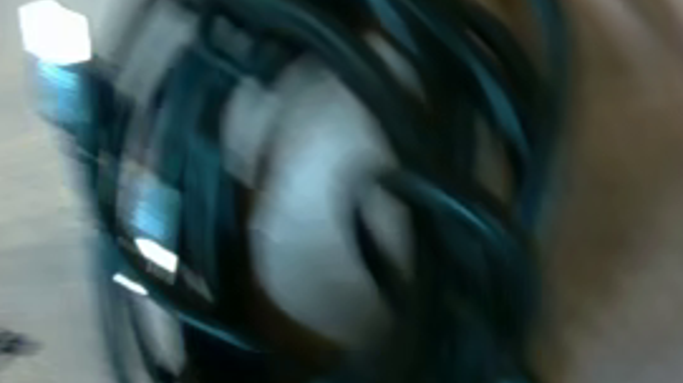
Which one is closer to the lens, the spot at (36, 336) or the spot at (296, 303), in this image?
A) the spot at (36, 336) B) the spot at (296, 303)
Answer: B
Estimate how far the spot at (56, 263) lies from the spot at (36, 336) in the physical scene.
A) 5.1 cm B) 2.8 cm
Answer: B
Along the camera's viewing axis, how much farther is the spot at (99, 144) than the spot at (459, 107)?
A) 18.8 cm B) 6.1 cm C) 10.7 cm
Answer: B
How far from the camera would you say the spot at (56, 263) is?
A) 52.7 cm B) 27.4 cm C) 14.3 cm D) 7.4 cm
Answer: B
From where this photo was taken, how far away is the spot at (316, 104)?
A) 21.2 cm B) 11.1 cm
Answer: A
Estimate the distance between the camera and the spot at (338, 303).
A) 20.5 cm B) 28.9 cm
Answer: A
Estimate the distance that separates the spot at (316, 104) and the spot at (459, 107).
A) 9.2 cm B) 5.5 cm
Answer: B
